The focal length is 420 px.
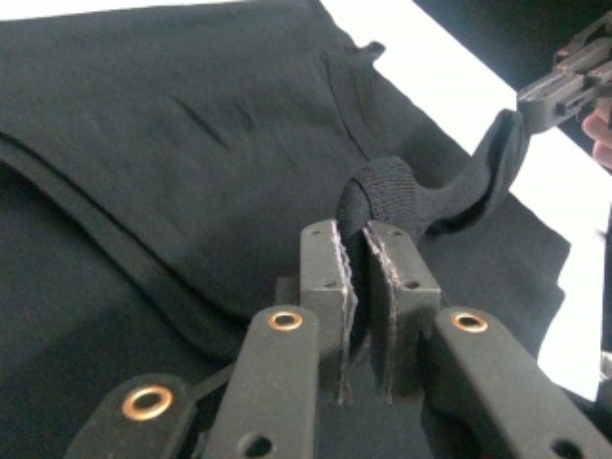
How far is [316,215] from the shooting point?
0.227 m

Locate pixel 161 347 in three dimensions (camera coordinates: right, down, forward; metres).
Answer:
(-0.054, 0.044, 0.155)

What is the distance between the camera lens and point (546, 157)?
0.438m

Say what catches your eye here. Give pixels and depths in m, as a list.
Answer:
- black knitted cloth strip [406, 197]: 0.160 m

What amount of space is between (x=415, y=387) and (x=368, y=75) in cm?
30.9

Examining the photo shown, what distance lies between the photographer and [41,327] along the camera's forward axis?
0.141m

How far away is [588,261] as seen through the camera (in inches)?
13.91

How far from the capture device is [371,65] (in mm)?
360

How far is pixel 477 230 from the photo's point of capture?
0.294m

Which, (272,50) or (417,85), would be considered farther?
(417,85)

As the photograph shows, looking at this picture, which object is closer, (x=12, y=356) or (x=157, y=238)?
(x=12, y=356)

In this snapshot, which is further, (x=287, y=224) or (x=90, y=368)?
(x=287, y=224)

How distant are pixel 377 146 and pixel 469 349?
244 millimetres

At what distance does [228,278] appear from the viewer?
18.0 cm

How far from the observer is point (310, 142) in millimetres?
263

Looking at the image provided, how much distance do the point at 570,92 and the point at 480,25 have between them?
33.9cm

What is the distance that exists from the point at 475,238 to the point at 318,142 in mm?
128

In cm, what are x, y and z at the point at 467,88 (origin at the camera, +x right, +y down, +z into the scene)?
(17.8, -15.4, 45.1)
